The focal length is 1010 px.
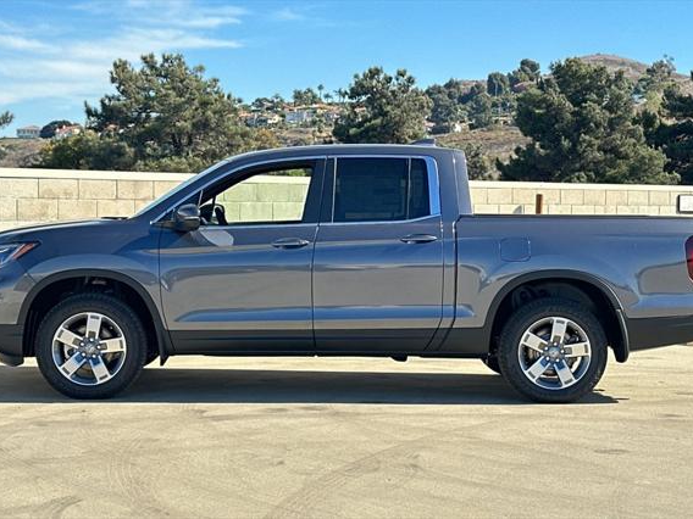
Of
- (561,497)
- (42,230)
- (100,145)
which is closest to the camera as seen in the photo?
(561,497)

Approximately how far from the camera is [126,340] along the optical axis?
7822mm

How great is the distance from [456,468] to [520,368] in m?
1.98

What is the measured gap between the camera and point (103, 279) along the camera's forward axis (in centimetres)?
806

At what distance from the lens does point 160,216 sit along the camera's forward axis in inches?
312

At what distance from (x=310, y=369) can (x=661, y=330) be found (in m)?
3.37

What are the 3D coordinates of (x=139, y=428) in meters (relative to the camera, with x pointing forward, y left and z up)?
(7.03, 1.44, -1.18)

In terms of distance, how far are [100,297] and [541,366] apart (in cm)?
348

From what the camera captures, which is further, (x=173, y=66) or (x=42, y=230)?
(x=173, y=66)

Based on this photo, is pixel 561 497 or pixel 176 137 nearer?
pixel 561 497

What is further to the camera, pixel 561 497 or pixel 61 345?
pixel 61 345

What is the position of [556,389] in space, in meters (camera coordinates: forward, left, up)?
(7.90, -1.65, -1.02)

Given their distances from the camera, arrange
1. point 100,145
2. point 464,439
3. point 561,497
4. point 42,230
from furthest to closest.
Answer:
point 100,145 → point 42,230 → point 464,439 → point 561,497

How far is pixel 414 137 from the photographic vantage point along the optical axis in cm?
5825

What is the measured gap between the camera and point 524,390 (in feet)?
25.9

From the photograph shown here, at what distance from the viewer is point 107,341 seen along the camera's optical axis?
25.7 ft

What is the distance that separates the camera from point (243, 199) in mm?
11366

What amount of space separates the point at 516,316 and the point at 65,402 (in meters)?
3.60

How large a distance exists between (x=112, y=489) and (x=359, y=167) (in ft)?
11.3

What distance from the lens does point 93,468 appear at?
6.02 m

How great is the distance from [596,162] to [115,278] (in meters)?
44.0

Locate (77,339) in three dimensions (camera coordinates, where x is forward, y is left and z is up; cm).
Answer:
(785, 209, -62)

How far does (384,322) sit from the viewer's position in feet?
25.6
